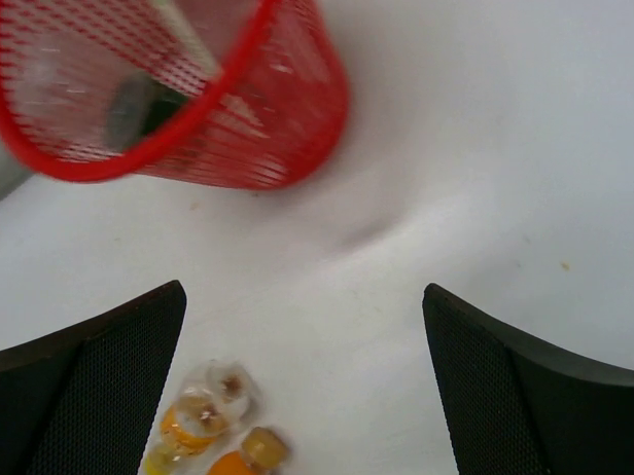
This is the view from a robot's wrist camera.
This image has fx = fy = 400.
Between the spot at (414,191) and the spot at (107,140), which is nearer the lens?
The spot at (107,140).

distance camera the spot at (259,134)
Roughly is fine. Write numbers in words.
Twenty-nine centimetres.

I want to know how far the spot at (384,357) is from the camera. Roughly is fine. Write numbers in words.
Thirty-seven centimetres.

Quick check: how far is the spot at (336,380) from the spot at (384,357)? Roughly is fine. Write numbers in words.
Five centimetres.

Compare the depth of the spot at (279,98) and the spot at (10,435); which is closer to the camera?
The spot at (10,435).

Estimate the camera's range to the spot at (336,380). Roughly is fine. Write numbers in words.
Thirty-nine centimetres.

